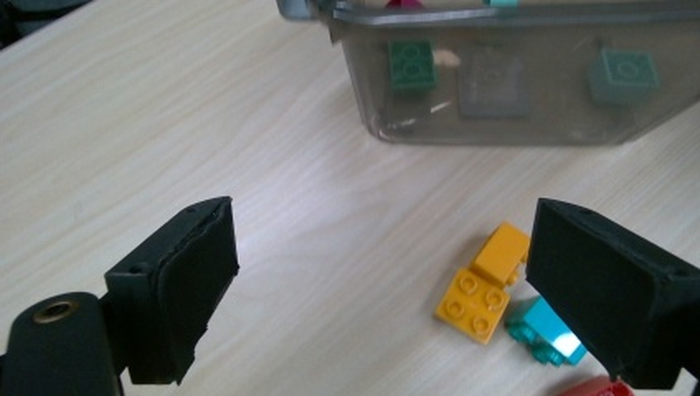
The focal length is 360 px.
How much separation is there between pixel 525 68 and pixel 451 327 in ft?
0.490

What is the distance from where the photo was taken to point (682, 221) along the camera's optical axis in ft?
0.744

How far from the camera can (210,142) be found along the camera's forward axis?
0.284 metres

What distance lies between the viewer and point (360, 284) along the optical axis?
0.760ft

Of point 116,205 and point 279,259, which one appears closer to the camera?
point 279,259

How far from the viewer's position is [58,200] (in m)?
0.279

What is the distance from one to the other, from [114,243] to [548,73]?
0.297m

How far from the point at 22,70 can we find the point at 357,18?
0.372 meters

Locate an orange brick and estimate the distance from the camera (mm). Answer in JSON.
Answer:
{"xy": [481, 292], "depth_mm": 204}

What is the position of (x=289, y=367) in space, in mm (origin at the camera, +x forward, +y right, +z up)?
(217, -37, -103)

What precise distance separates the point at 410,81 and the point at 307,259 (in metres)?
0.130

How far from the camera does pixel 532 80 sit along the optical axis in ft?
0.586

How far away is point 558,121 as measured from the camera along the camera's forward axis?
0.711 ft

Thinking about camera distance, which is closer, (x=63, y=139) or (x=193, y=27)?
(x=63, y=139)

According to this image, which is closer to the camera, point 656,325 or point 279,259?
point 656,325

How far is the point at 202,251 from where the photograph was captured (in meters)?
0.078

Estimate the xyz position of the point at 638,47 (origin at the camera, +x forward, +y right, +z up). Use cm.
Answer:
(15.2, 12.3, 6.5)

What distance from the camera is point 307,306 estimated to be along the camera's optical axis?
23.0 centimetres
